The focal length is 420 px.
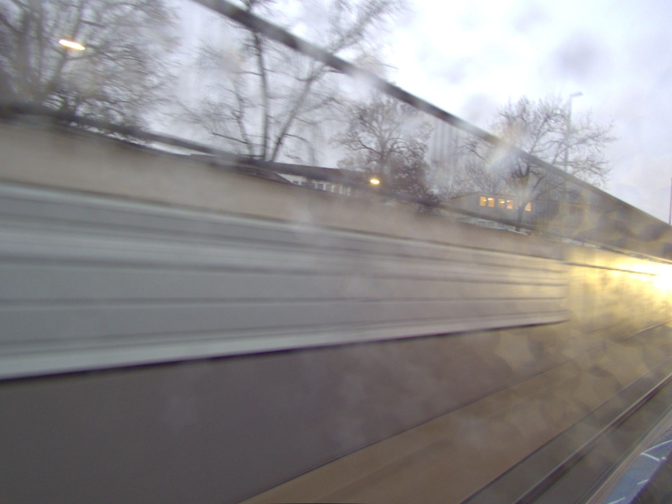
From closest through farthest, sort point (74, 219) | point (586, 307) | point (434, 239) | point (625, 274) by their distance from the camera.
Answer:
point (74, 219) < point (586, 307) < point (625, 274) < point (434, 239)

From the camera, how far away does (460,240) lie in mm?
22378

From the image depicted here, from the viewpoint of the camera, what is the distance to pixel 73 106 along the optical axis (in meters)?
1.90

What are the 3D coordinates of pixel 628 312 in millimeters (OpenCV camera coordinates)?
(5140, 1023, 7568)

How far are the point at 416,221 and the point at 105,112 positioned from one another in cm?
1679

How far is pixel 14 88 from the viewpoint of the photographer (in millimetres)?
1720

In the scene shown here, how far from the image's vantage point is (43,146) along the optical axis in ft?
5.76

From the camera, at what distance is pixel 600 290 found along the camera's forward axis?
661 centimetres

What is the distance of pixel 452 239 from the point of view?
22.1 metres

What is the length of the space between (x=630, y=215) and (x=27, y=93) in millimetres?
9621

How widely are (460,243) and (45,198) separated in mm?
22086

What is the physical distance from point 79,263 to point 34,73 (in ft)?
2.61

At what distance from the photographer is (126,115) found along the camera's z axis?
6.60 ft

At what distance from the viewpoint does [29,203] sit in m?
1.70

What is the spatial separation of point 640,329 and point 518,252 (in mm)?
16687

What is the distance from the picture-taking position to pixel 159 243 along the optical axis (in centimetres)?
208

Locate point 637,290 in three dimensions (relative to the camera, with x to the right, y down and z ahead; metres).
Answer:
(5.54, 0.68, 7.90)

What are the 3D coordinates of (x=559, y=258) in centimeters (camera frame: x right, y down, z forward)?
(1450, 36, 2776)

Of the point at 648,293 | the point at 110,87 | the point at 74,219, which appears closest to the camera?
the point at 74,219

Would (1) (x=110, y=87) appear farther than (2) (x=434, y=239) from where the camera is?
No

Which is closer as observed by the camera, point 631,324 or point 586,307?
point 586,307

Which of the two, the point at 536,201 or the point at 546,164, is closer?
the point at 546,164

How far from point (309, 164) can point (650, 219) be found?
21979 millimetres
